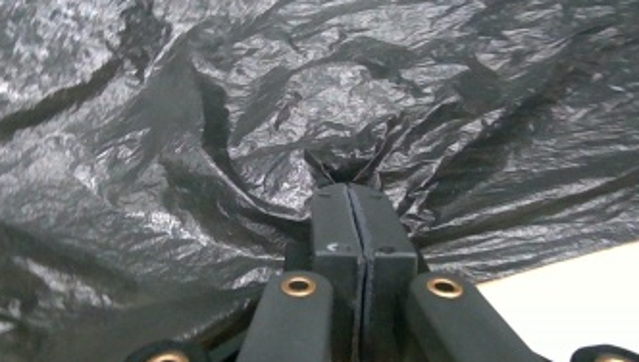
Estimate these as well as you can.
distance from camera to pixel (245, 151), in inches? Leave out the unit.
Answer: 6.8
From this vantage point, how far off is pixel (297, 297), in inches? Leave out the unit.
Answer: 2.9
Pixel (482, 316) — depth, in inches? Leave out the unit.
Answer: 2.7
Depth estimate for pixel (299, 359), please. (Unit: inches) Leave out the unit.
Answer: 2.3
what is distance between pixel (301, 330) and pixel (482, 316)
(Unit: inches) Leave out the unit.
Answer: 1.2
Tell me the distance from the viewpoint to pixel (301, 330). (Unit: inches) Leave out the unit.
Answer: 2.6
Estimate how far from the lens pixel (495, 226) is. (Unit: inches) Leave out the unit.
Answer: 6.1
